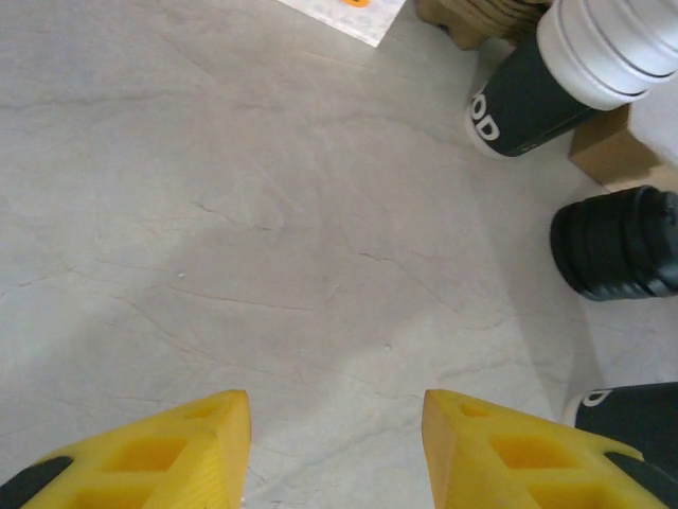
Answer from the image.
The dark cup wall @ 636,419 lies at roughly 10 in from the camera.
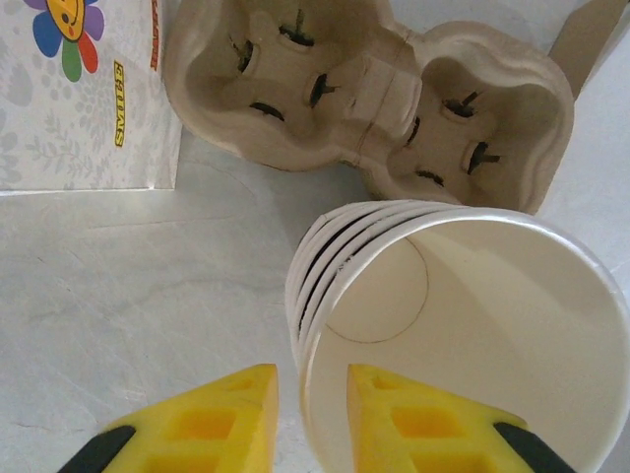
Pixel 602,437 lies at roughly 4 in from the camera.
